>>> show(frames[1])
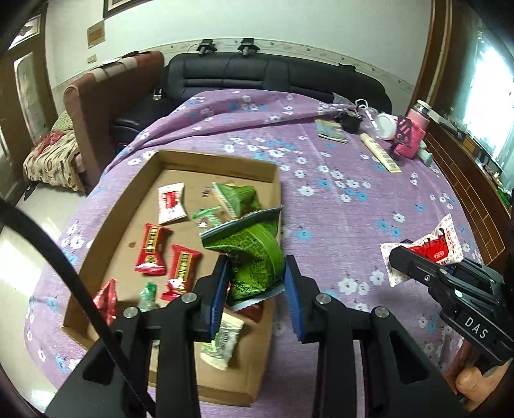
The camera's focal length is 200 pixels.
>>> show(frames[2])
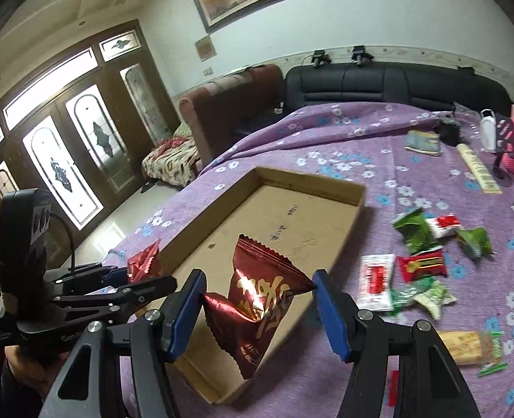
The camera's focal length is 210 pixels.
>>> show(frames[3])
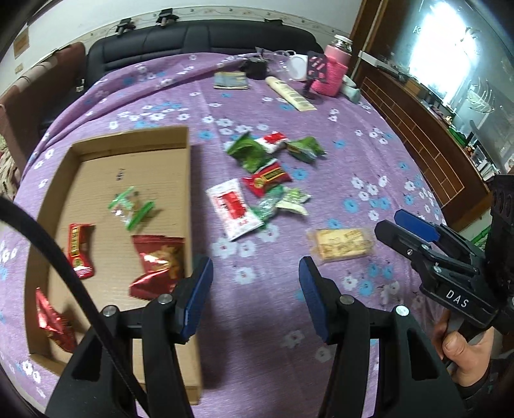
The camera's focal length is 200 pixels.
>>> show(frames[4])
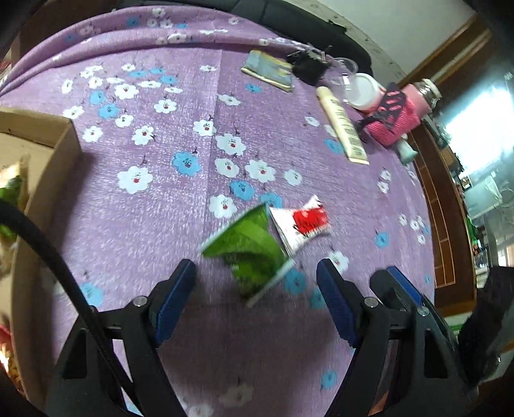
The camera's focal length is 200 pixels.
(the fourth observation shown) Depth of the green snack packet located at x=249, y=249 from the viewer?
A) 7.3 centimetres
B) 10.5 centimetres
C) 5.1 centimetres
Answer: B
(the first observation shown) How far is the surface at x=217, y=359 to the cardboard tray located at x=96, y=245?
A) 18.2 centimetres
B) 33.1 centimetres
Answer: A
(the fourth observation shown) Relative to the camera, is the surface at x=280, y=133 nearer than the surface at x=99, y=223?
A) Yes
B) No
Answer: B
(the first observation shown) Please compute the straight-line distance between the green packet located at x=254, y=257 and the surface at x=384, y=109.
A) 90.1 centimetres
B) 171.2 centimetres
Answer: B
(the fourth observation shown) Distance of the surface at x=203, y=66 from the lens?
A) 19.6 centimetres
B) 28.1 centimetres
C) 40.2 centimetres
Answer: A
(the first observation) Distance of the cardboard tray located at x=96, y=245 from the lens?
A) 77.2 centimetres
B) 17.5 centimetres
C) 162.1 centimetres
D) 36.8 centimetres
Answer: B
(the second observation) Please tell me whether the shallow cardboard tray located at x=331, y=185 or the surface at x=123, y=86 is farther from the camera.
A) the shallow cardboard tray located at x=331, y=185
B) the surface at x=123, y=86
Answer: B
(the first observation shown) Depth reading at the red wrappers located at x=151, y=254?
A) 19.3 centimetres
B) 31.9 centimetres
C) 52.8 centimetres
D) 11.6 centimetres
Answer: A
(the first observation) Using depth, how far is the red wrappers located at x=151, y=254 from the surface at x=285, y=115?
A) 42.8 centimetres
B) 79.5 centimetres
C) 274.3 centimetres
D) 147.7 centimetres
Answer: A
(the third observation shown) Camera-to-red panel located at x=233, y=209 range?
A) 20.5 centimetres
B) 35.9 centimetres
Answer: A
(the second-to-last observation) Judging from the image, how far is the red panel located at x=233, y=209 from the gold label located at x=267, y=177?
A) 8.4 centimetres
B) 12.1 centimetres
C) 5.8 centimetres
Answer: C
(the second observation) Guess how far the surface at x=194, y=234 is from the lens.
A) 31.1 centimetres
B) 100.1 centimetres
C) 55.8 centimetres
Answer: A
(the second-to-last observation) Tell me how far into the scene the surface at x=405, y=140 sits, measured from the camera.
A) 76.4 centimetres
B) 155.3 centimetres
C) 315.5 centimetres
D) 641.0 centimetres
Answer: A
